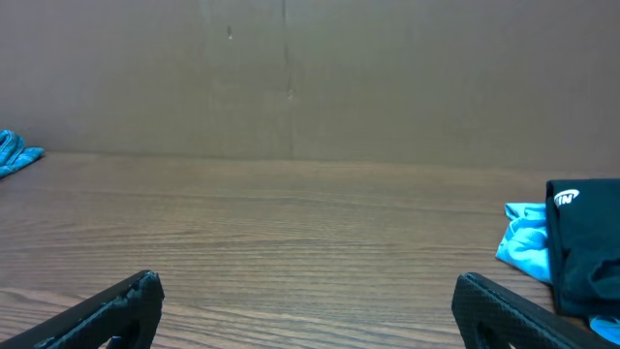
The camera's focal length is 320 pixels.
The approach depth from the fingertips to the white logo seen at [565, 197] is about 0.239 meters.
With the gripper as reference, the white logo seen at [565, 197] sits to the right.
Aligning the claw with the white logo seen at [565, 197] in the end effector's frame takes 0.290 meters right and 0.099 meters down.
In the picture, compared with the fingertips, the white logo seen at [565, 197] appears higher.
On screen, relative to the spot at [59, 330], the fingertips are higher.
